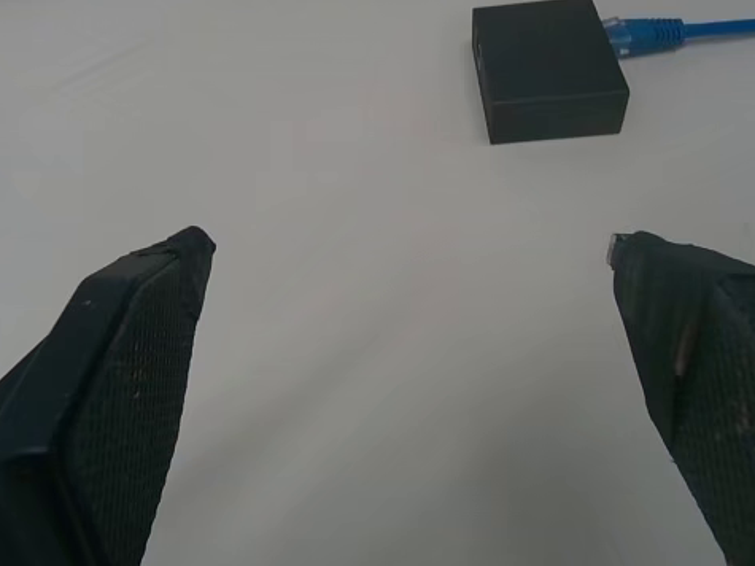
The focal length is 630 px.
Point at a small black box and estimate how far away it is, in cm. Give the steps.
Location: (550, 77)
Edge pixels: (479, 78), (616, 63)
Size in the image = √((616 - 479)² + (78 - 63)²) = 138 px
True size ≈ 4.4 cm
Depth = focal length · true size / size in the image = 630 · 4.4 / 138 = 20.1 cm
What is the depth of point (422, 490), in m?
0.132
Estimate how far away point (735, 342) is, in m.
0.068
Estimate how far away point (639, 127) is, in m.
0.209
